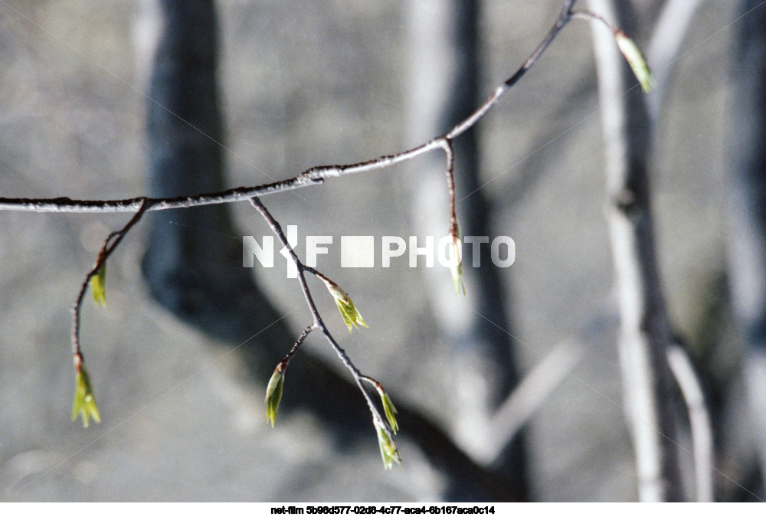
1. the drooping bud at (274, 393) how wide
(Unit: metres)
Around 0.005 metres, I'd say.
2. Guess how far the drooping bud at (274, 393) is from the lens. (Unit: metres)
About 0.213 metres.
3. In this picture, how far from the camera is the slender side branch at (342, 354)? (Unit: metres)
0.200 metres from the camera.
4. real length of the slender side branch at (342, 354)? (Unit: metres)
It measures roughly 0.097 metres.
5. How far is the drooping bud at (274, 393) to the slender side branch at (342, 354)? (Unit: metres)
I'd say 0.031 metres.
